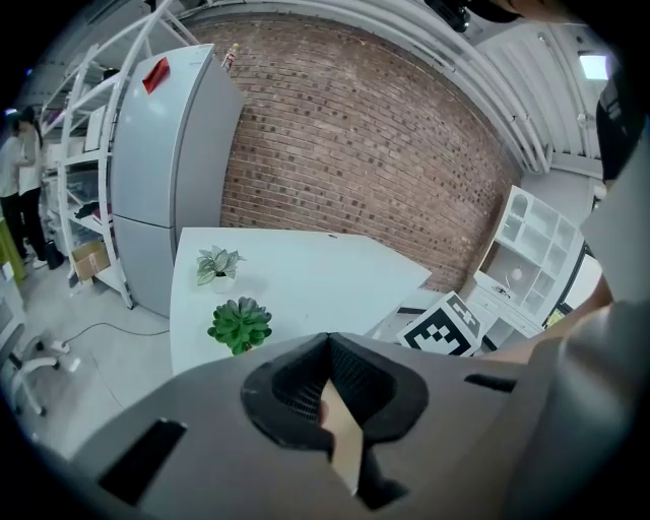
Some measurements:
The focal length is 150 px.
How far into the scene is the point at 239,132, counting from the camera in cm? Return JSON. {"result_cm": 84}
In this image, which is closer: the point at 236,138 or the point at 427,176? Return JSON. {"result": "point at 236,138"}
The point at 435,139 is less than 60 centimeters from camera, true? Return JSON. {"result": false}
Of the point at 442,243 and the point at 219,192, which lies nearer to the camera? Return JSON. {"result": "point at 219,192"}
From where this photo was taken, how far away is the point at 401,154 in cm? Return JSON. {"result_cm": 103}
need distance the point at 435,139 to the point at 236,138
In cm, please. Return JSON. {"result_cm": 163}
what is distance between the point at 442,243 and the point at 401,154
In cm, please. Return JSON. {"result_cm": 102}
